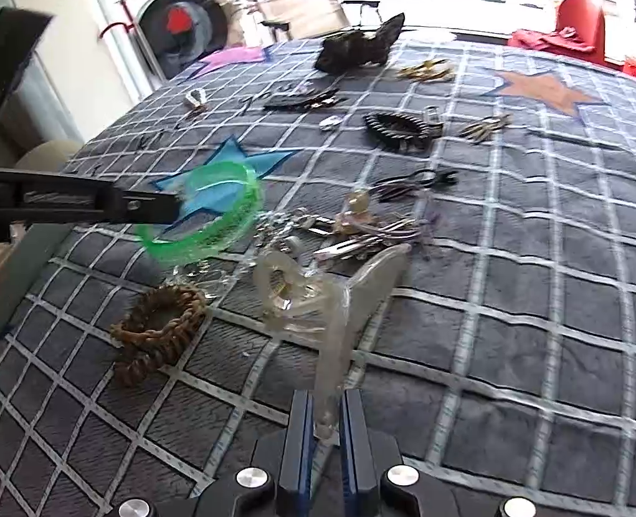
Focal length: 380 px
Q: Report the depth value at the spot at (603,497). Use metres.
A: 0.096 m
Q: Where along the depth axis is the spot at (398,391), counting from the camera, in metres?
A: 0.150 m
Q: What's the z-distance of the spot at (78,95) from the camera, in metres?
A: 0.959 m
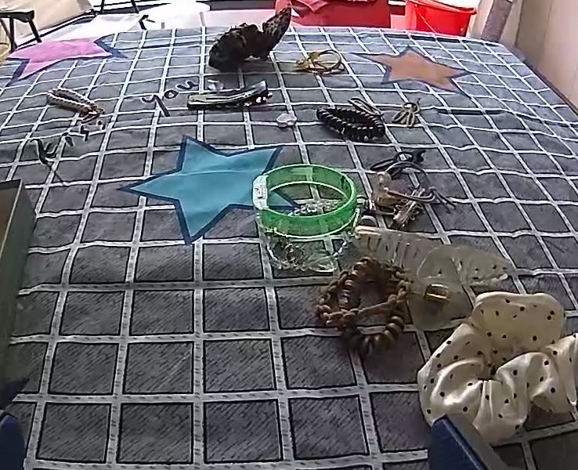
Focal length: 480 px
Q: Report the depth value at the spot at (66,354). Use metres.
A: 0.245 m
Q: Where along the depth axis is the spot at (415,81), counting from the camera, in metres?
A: 0.537 m
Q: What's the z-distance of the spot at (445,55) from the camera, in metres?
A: 0.624 m
